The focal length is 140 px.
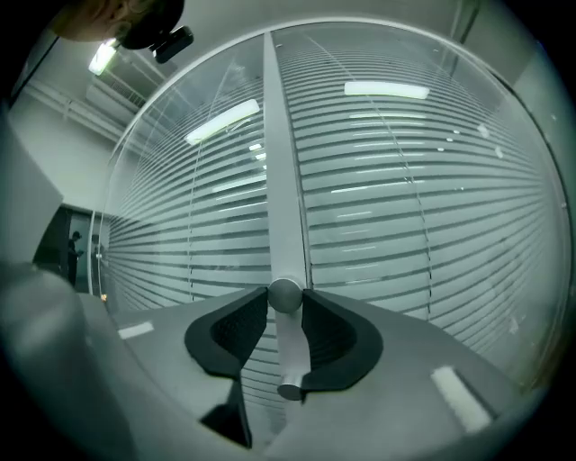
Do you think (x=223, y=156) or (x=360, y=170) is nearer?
(x=360, y=170)

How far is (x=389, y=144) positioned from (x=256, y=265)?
233 millimetres

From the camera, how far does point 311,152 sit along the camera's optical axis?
16.3 cm

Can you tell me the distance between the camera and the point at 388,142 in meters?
0.138

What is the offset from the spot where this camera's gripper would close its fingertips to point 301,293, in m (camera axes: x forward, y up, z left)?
(0.005, -0.004, -0.018)

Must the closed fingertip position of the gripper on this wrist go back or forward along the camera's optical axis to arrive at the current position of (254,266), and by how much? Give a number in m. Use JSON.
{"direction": "forward", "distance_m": 0.055}

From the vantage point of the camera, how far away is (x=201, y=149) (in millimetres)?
229

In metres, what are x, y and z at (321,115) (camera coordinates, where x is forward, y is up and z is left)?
(0.167, 0.169, -0.050)

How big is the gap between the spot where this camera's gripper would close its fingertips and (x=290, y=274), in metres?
0.022

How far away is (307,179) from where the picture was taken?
0.523 feet

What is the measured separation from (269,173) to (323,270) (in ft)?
0.386

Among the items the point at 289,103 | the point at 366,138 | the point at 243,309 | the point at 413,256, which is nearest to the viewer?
the point at 243,309

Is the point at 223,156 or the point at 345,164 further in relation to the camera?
the point at 223,156

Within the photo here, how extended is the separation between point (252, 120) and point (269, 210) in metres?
0.200

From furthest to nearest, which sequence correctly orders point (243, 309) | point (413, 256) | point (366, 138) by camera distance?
1. point (366, 138)
2. point (413, 256)
3. point (243, 309)

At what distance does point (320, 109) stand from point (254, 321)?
0.910ft

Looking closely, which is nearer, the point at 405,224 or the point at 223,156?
the point at 405,224

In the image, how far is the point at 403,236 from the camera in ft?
0.399

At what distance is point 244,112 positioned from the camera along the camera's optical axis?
0.216 meters

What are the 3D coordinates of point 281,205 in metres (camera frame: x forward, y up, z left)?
(0.126, 0.021, 0.007)

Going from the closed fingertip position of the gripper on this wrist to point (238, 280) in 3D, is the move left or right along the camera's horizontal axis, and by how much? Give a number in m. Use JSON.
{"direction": "left", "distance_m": 0.059}

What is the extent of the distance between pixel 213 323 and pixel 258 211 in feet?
0.453

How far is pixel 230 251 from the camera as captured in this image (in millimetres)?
174

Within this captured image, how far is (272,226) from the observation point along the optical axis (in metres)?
0.125

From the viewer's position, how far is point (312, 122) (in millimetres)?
169

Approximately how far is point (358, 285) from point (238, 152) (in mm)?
251

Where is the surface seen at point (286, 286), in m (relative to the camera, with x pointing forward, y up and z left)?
(0.113, -0.052, 0.002)
